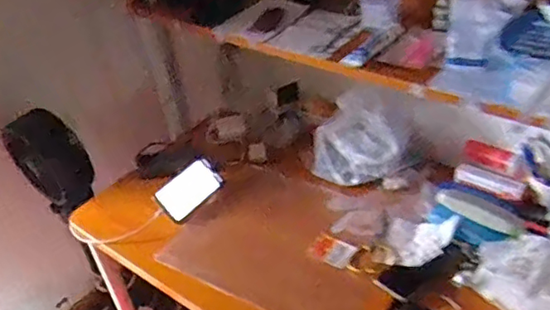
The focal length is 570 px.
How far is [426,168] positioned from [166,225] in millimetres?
557

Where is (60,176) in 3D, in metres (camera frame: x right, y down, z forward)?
(-0.517, 0.051, 1.373)

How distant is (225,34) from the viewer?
1.084 metres

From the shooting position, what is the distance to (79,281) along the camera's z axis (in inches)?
68.44

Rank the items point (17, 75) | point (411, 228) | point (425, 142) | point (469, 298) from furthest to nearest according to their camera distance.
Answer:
point (17, 75) > point (425, 142) > point (411, 228) > point (469, 298)

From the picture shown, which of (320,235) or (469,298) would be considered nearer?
(469,298)

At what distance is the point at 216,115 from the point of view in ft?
4.481

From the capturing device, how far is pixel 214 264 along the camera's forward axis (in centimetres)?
112.9

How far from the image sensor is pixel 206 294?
1.035m

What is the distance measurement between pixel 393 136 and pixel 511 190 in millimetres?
239

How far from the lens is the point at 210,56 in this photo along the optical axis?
59.41 inches

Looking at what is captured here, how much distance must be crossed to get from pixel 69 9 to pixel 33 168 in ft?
1.378

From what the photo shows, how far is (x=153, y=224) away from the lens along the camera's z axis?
1177 mm

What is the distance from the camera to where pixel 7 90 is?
1.463 metres

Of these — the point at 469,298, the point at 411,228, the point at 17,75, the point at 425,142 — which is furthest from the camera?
the point at 17,75

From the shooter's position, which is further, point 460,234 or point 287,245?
point 287,245

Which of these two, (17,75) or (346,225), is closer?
(346,225)

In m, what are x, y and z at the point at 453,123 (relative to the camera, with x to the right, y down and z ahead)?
(0.364, -0.065, 1.160)

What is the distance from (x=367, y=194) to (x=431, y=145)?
0.600 feet

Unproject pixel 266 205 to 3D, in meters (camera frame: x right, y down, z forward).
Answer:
(-0.019, 0.108, 1.224)

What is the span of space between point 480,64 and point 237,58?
0.773 metres

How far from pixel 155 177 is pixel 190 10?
0.388m

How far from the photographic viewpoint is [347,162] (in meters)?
1.185
